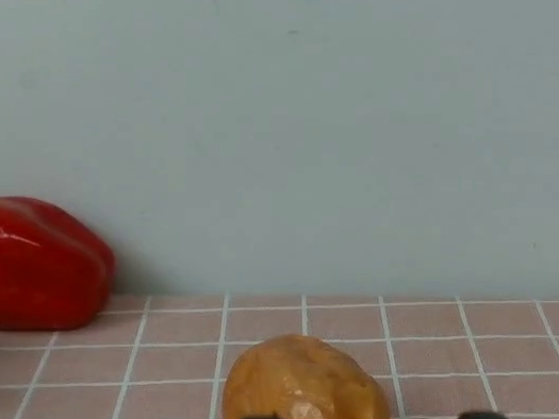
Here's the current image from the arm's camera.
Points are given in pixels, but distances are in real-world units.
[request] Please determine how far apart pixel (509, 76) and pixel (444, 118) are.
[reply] 4.5 centimetres
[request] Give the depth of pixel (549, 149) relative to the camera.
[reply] 57.1 centimetres
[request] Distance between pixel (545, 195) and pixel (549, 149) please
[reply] 3.0 centimetres
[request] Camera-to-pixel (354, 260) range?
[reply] 60.6 centimetres
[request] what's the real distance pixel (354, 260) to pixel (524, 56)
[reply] 16.2 centimetres
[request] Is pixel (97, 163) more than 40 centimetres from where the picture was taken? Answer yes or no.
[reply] yes
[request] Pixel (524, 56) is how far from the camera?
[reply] 55.1 centimetres
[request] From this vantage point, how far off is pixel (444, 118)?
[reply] 56.8 centimetres
